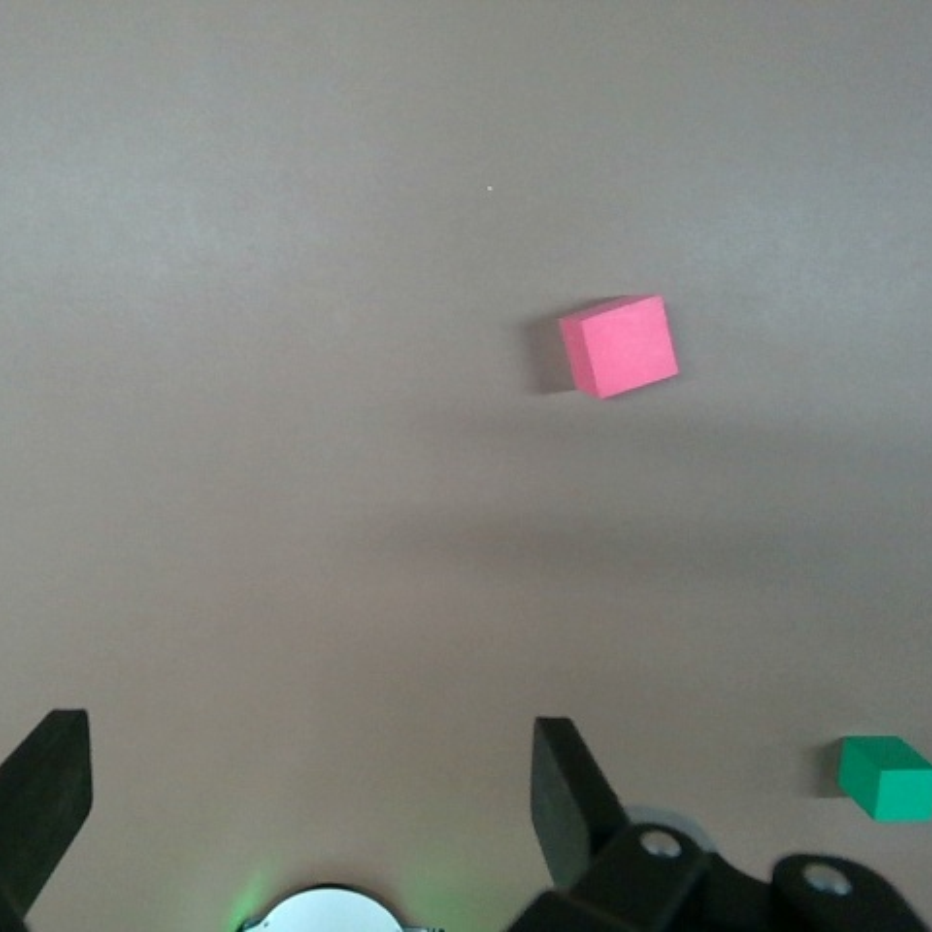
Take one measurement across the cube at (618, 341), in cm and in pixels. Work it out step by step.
Physical span ≈ 6.6 cm
Edge pixels: (608, 301), (631, 389)
Span in the image = √((631 - 608)² + (389 - 301)²) = 91 px
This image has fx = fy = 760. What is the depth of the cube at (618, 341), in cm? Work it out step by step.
Distance = focal length × physical span / span in the image = 760 × 6.6 / 91 = 55.1 cm
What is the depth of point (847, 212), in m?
0.573
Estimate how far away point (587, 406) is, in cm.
60.7
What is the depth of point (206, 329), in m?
0.594
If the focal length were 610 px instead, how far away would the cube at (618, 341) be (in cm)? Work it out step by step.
Distance = focal length × physical span / span in the image = 610 × 6.6 / 91 = 44.2 cm
